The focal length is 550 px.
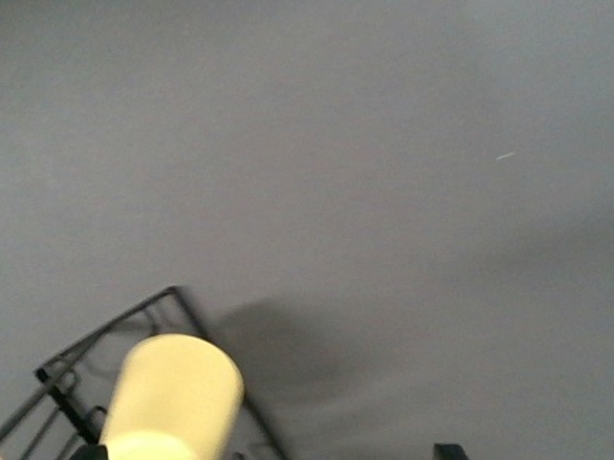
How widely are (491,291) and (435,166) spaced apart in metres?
0.105

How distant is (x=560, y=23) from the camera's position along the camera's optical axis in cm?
38.2

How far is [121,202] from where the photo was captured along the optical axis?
40.4 cm

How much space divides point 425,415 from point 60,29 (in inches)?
15.52

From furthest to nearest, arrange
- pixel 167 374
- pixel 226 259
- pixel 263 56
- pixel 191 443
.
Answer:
pixel 226 259, pixel 263 56, pixel 167 374, pixel 191 443

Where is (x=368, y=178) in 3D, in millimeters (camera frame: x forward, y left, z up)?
(401, -44, 37)

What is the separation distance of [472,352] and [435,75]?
20.9 cm

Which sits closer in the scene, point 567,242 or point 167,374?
point 167,374

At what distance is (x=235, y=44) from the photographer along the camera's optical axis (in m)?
0.385

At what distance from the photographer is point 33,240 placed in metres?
0.409

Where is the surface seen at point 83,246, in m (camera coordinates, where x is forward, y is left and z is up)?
(0.410, 0.169, -0.012)

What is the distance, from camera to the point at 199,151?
39.7 cm

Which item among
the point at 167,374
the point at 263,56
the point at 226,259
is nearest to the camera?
the point at 167,374

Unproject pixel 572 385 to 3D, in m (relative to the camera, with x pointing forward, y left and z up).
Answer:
(0.430, -0.210, -0.124)

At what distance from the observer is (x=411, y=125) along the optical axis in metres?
0.394

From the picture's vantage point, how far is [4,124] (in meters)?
0.394

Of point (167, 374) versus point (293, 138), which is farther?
point (293, 138)

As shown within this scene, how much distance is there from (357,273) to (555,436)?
21.5cm

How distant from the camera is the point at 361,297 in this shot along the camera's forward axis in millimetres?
417

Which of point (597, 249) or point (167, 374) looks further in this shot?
point (597, 249)

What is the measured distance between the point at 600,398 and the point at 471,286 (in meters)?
0.145

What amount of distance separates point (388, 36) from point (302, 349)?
23.6cm

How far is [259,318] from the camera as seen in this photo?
0.420 m
